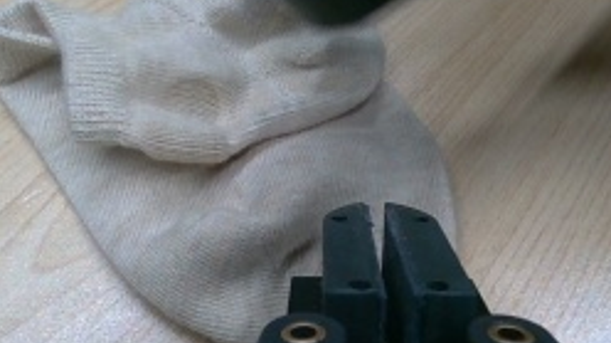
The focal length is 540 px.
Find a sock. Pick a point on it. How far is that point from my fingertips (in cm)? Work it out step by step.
Where the fingertips would meet: at (368, 255), depth ~ 11.4 cm
Sock: at (213, 114), depth ~ 12.4 cm
Forward = object depth - fingertip depth = 12.4 - 11.4 = 1.0 cm
Right of the fingertips ~ -3.5 cm
Down from the fingertips ~ -3.2 cm
Total distance = sqrt(forward**2 + right**2 + down**2) = sqrt(1.0**2 + (-3.5)**2 + (-3.2)**2) = 4.8 cm
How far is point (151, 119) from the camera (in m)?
0.119
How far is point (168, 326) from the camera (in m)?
0.107
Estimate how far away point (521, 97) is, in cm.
14.8
